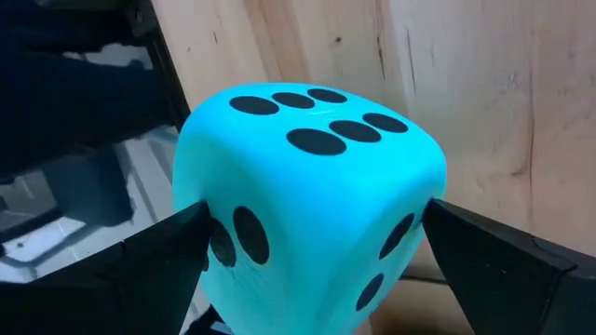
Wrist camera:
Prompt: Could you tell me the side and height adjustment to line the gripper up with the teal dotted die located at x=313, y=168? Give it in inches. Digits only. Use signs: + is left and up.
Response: [+0.2, +1.1]

